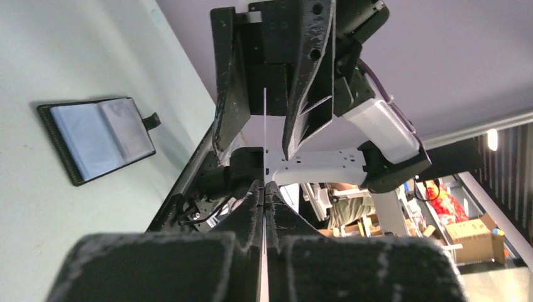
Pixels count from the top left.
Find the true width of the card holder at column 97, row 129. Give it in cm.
Approx. 10.2 cm
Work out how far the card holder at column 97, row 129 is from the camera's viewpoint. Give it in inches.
Approx. 14.7 in
